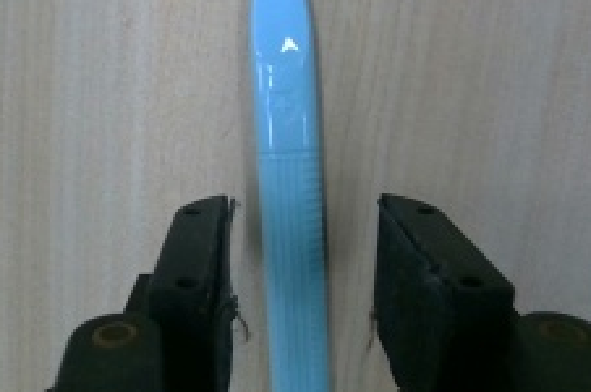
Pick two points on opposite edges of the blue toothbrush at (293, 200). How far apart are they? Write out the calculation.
Physical size ~ 1.3 cm
Edge pixels: (261, 202), (323, 199)
Size in the image = sqrt((323 - 261)**2 + (202 - 199)**2) = 62 px
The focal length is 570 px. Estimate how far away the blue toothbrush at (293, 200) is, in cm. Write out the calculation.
Depth = focal length * physical size / size in the image = 570 * 1.3 / 62 = 12.0 cm
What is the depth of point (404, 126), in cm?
11.8
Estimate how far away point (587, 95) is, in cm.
11.3
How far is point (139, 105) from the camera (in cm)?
12.2
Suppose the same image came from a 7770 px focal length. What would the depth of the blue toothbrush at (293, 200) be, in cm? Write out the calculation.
Depth = focal length * physical size / size in the image = 7770 * 1.3 / 62 = 162.9 cm
